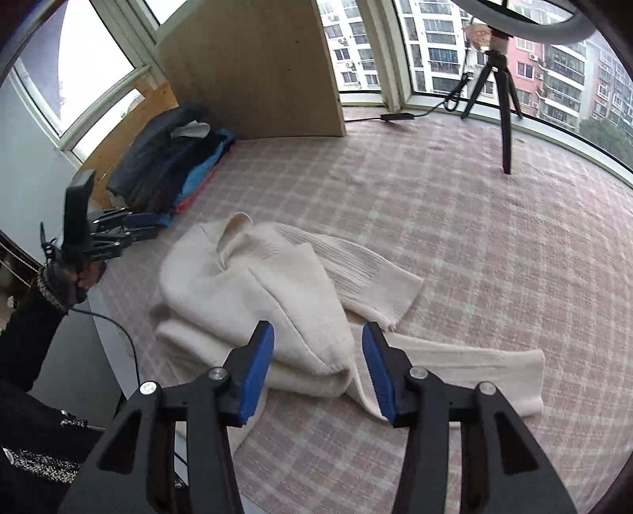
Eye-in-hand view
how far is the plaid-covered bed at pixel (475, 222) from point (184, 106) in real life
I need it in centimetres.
61.8 cm
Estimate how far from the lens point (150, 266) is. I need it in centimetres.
42.5 cm
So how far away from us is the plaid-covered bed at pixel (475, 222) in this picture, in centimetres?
24.8 cm
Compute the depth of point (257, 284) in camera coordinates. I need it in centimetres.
21.3 cm
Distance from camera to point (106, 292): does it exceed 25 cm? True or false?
true
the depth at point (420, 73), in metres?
0.346 m
